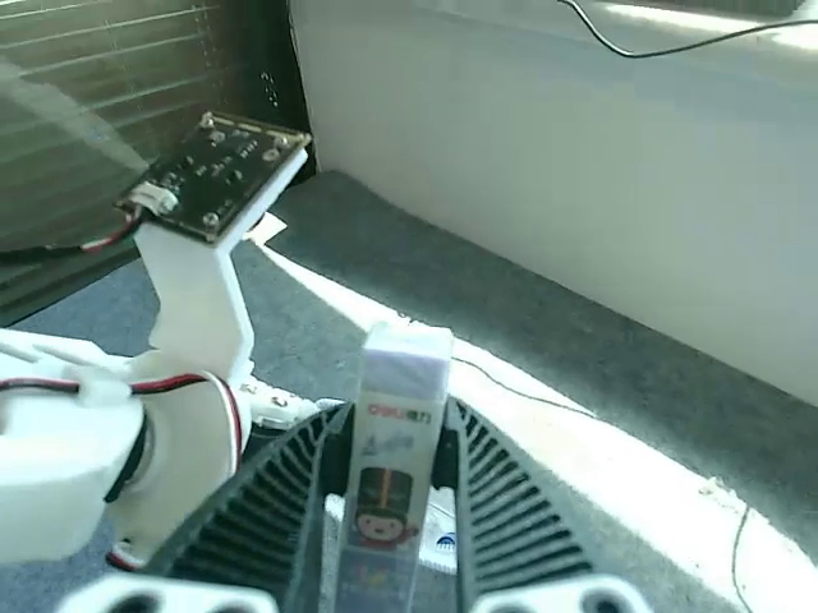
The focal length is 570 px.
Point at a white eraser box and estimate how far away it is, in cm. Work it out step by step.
Location: (399, 385)
Edge pixels: (348, 465), (431, 475)
Size in the image = √((431 - 348)² + (475 - 465)²) = 84 px
Real size ≈ 1.7 cm
Depth = focal length · real size / size in the image = 570 · 1.7 / 84 = 11.5 cm
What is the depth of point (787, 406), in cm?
46.0
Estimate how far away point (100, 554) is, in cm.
39.6
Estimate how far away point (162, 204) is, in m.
0.142
